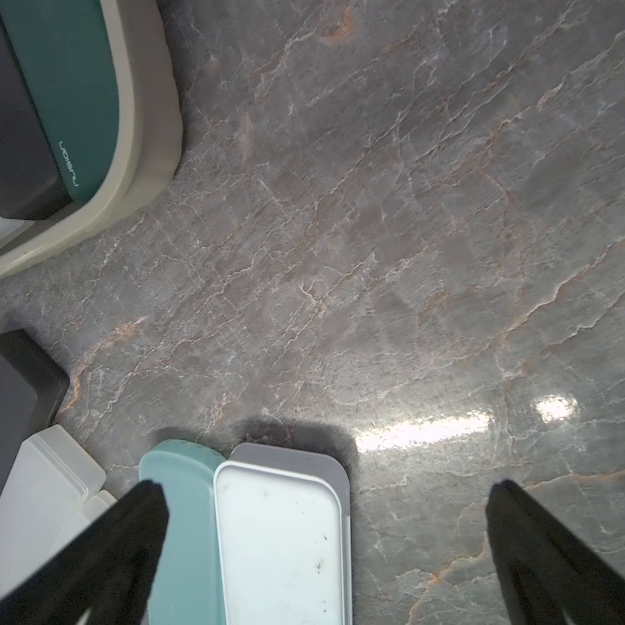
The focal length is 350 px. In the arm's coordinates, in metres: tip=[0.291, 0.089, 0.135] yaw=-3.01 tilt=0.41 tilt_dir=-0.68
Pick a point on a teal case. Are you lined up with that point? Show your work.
Teal case: at (179, 465)
Where the gripper would land: (381, 359)
Offset right in the image ≈ -0.139 m
Offset up in the image ≈ -0.084 m
Image right, in the arm's axes = (cos(yaw), sin(yaw)) = (cos(-3.01), sin(-3.01)) = (-0.991, -0.131)
Image up, in the arm's axes = (-sin(yaw), cos(yaw)) = (0.131, -0.991)
Move = offset right × image right + offset up × image up = -0.139 × (-0.991, -0.131) + (-0.084) × (0.131, -0.991) = (0.127, 0.101) m
Goal = tip + move = (0.291, 0.089) + (0.127, 0.101) = (0.418, 0.190) m
Length of the move = √(0.127² + 0.101²) = 0.162 m
Lined up (within 0.02 m)? 0.162 ≥ 0.02, so no
